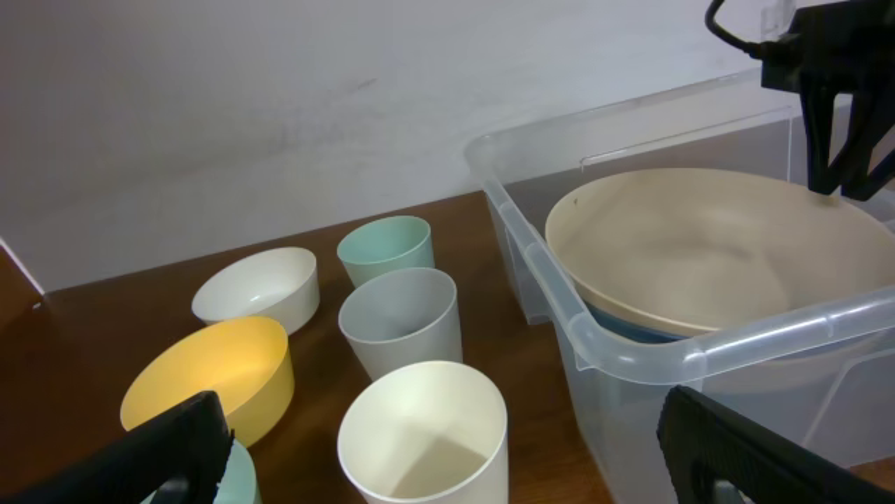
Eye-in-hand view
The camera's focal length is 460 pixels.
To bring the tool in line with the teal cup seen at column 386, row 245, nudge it left.
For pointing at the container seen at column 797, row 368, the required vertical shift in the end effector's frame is down.
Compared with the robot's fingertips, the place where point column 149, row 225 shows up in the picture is higher.
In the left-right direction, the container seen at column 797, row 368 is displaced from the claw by 12.5 cm to the right.
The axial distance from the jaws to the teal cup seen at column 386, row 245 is 29.1 cm.
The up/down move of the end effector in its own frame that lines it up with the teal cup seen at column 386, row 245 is 9.8 cm down.
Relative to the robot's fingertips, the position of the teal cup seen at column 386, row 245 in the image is higher.
